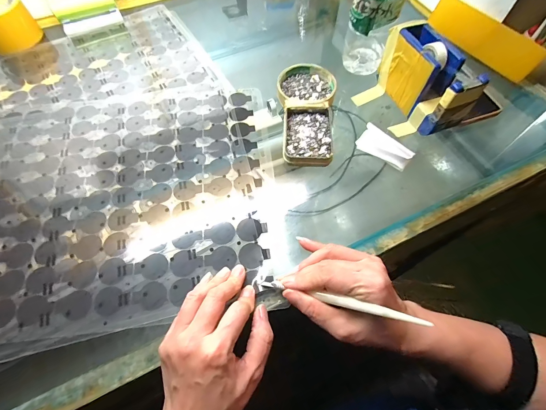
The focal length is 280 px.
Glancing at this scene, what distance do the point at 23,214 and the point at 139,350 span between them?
0.701ft

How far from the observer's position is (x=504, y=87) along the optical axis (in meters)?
0.459

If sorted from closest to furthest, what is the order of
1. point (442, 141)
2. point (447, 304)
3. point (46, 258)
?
point (46, 258)
point (442, 141)
point (447, 304)

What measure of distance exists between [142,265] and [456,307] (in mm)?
1133

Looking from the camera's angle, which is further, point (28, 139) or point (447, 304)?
point (447, 304)

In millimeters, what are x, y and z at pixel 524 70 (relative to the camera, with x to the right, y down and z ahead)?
(386, -206, 435)

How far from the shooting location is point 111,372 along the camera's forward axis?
259 mm

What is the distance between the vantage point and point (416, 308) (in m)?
0.282

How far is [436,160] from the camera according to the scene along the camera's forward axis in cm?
60.5

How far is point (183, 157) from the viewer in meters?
0.366

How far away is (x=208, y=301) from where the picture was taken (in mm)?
248

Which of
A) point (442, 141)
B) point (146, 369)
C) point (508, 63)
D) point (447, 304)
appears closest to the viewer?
point (146, 369)

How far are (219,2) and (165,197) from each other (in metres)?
0.512

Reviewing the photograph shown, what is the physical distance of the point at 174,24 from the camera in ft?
1.658

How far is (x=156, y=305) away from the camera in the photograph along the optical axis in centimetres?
28.0

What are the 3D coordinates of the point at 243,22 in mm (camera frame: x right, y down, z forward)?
(-69, -420, 653)

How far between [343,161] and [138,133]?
1.214ft

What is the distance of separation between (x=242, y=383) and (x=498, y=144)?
0.639 meters

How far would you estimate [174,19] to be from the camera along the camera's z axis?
518 millimetres

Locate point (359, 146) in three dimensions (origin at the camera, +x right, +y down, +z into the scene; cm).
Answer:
(11.3, -7.6, 37.1)

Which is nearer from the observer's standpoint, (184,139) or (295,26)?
(184,139)

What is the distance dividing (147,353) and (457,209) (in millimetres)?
368

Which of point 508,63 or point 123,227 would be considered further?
point 508,63
